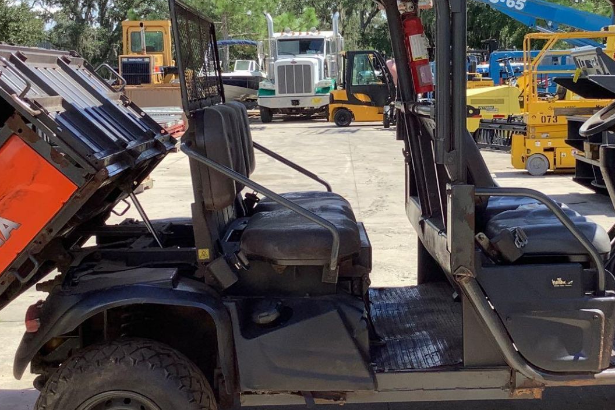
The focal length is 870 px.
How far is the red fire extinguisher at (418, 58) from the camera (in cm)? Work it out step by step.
Endpoints: (411, 13), (426, 93)
Actual span ≈ 38.0 cm
Span in the image = sqrt((426 - 411)^2 + (93 - 13)^2) = 81 px
Distance from the camera = focal length * actual span / span in the image = 870 * 38.0 / 81 = 408.1 cm
